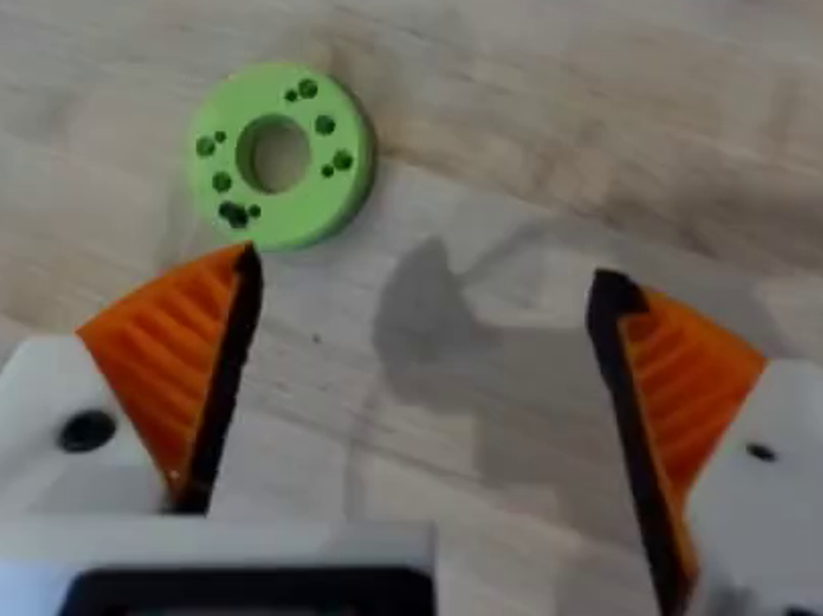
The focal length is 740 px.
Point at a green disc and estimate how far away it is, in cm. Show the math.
Pixel: (273, 93)
Edge pixels: (189, 156), (373, 156)
Size in the image = 373 − 189 = 184 px
Physical size ≈ 9.0 cm
Depth = focal length × physical size ÷ size in the image = 740 × 9.0 ÷ 184 = 36.2 cm
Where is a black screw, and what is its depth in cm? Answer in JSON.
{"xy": [89, 427], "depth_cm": 14.1}
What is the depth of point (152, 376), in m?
0.16
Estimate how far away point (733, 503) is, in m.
0.15
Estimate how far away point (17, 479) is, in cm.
12.6
